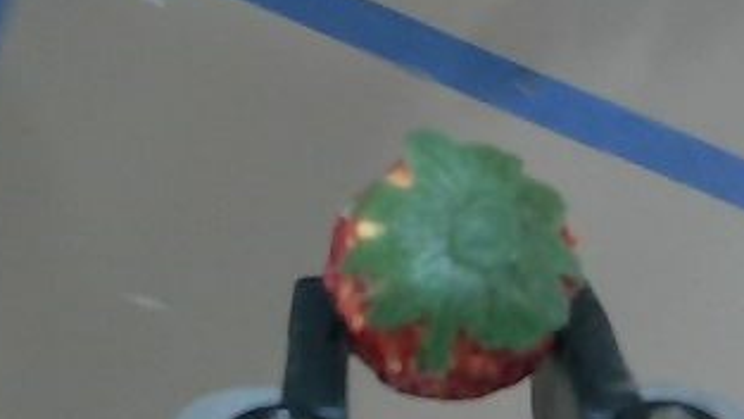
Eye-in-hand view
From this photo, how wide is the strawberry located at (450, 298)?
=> 3.0 cm.
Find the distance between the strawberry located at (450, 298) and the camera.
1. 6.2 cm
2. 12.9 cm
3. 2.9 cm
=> 2
